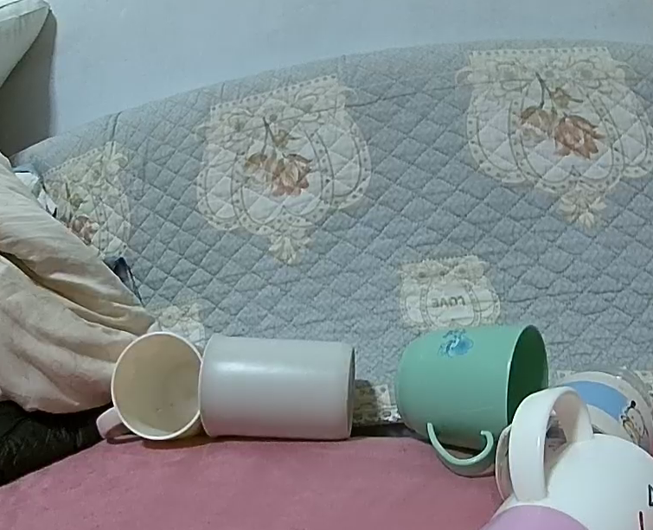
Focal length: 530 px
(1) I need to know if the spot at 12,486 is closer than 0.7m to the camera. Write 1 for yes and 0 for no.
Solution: 1
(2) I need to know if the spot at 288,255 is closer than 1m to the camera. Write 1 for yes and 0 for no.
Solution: 1
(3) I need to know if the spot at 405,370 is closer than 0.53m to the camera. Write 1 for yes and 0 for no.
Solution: 1
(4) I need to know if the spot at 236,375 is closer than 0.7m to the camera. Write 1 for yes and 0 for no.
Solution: 1
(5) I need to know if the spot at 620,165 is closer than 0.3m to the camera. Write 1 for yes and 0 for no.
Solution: 0
